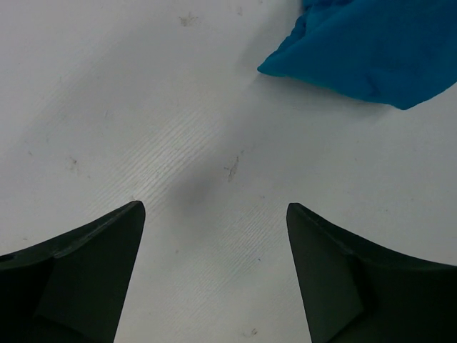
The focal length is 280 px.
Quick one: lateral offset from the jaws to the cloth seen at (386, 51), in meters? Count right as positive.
+0.157
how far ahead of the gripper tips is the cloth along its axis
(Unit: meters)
0.175
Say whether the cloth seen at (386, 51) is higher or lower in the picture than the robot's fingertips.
higher
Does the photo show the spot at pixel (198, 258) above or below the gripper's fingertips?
below
